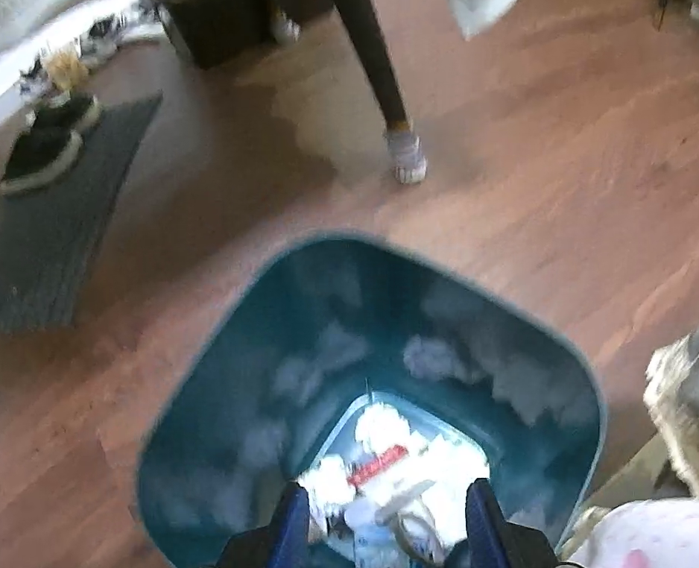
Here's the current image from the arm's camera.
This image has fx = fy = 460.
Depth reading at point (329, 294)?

approximately 13.2 inches

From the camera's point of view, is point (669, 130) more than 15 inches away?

yes

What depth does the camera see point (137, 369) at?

approximately 23.0 inches

